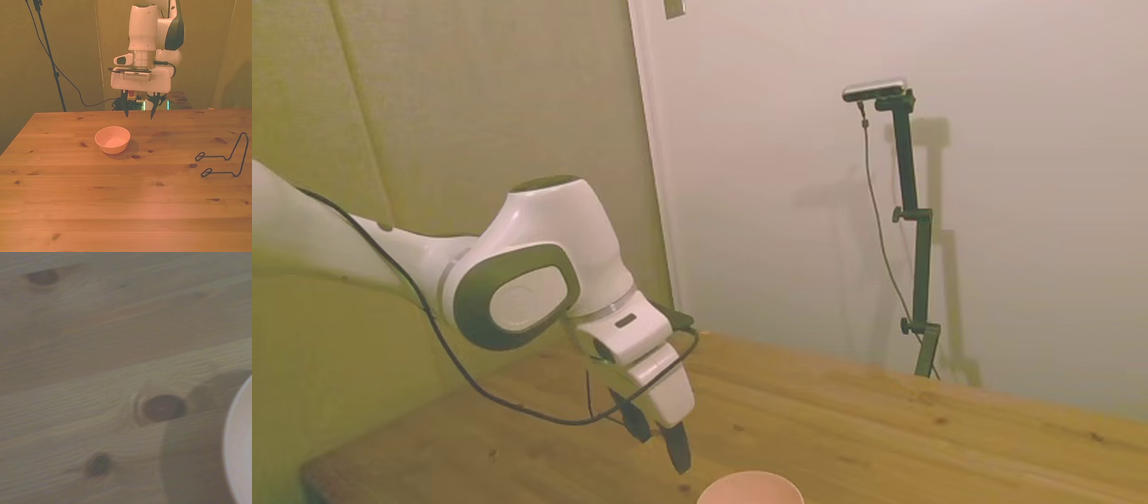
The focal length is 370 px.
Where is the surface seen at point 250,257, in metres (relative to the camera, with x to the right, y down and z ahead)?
(0.102, -0.100, 0.309)

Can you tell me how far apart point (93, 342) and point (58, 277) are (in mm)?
64

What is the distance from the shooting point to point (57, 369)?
0.284 m

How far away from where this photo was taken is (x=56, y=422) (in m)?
0.271

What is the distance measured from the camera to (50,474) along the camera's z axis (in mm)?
261

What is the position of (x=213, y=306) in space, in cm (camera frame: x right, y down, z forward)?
(7.0, -5.7, 29.7)

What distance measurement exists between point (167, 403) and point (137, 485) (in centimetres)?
6.3

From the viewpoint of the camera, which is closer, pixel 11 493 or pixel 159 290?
pixel 11 493

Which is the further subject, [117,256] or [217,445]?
[117,256]

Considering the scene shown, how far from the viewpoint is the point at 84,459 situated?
26.3cm

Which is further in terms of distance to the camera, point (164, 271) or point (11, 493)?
point (164, 271)

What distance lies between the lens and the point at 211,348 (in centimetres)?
28.6

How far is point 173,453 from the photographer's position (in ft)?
0.861

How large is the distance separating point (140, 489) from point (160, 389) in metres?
0.073

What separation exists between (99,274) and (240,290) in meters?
0.115

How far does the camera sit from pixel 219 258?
30.9cm

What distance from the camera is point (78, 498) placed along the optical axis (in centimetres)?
25.5

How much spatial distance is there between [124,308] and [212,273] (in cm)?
7.8

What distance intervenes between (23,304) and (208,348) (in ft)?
0.490

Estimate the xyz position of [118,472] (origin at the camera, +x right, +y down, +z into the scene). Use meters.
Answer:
(-0.005, 0.066, 0.260)

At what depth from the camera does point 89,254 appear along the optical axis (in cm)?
31.3
